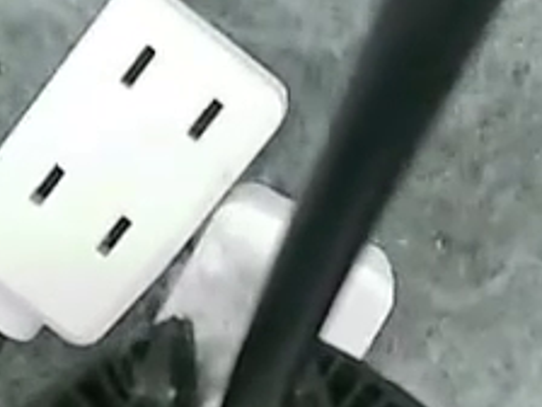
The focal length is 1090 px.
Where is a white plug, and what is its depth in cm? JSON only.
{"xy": [158, 112], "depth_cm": 15.5}
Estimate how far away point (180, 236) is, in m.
0.160
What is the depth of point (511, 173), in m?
0.174
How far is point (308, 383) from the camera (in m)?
0.128
